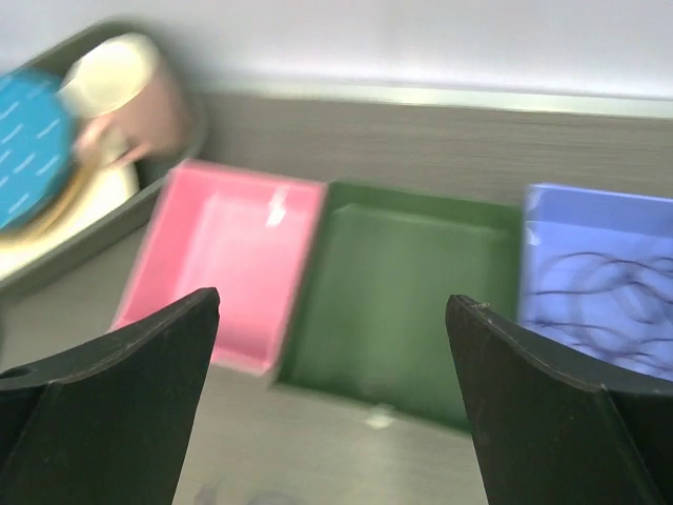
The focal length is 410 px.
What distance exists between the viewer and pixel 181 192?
41.3 centimetres

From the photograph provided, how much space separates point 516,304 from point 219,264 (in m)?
0.293

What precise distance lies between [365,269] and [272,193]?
0.120m

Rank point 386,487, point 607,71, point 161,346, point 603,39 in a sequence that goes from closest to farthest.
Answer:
point 161,346, point 386,487, point 603,39, point 607,71

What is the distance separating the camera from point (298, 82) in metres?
0.508

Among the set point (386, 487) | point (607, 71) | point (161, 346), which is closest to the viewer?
point (161, 346)

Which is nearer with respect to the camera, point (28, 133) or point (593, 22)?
point (593, 22)

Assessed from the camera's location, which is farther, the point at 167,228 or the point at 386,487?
the point at 167,228

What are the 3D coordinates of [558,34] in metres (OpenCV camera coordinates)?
(0.214, -0.211, 0.395)

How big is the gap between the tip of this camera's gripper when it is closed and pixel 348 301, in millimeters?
262

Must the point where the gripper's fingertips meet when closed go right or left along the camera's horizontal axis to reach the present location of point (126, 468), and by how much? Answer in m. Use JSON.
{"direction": "left", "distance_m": 0.042}

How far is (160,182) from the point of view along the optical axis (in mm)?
410

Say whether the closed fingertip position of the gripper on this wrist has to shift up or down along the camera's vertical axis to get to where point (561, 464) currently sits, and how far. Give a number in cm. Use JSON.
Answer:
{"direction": "down", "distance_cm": 2.0}

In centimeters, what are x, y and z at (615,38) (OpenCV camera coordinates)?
(26.5, -20.4, 39.0)

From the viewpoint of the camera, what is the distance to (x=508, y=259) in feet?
1.278

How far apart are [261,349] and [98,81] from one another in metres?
0.316

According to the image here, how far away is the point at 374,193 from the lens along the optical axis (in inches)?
15.62

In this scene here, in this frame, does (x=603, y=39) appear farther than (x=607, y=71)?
No

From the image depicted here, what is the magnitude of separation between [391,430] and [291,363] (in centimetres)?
11.1

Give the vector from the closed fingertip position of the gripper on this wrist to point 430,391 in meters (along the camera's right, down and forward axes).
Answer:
(0.087, 0.109, 0.224)

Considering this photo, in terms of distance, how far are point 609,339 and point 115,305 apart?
491 millimetres

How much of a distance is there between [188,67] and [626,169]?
52.9 cm

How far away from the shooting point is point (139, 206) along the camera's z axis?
42.2cm

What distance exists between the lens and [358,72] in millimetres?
494

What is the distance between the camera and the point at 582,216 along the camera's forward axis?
37.6cm

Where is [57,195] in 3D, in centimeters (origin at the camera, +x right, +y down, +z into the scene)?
(-30.1, -6.1, 43.6)

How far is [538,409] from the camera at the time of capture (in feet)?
0.264
